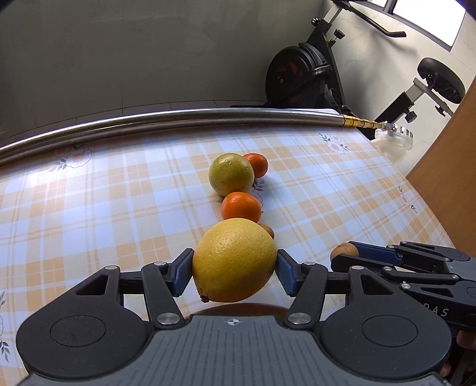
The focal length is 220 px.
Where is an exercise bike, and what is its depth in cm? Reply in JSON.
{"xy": [312, 68], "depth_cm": 92.3}
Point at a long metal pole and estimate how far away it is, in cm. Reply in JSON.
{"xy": [178, 119], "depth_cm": 29.9}
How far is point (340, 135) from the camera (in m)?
0.425
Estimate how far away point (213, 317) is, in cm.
6.0
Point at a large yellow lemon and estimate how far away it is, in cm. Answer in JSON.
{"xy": [235, 252], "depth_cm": 12.2}
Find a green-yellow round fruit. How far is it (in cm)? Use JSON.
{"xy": [231, 174], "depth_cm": 21.8}
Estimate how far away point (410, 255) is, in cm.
15.6
